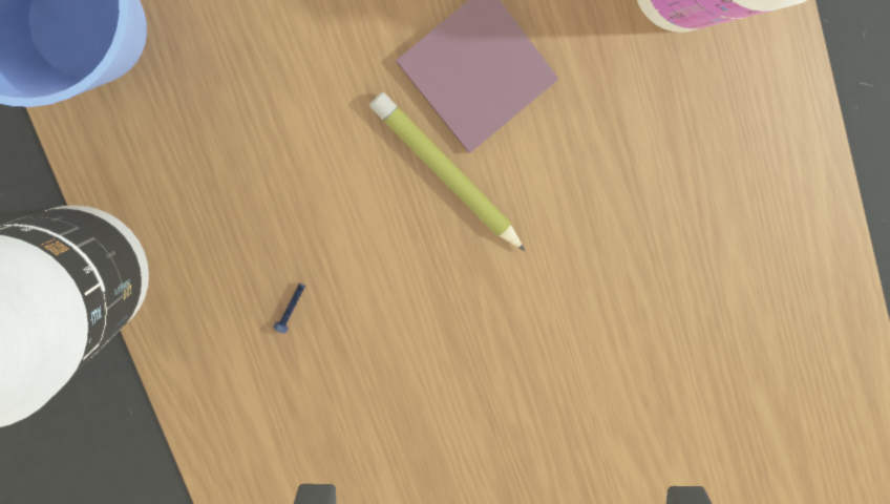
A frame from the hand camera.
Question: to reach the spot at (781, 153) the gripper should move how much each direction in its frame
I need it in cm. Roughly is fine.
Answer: Right: 16 cm, up: 1 cm, forward: 30 cm

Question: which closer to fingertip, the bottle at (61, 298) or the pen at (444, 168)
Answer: The bottle

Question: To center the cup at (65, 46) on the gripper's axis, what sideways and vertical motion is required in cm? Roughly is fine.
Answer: Left: 18 cm, up: 6 cm

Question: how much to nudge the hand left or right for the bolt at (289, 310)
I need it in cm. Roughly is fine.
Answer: Left: 9 cm

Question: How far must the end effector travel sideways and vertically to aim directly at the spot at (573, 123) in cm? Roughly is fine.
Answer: Right: 5 cm, up: 2 cm

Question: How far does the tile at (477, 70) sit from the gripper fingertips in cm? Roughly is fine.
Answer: 28 cm

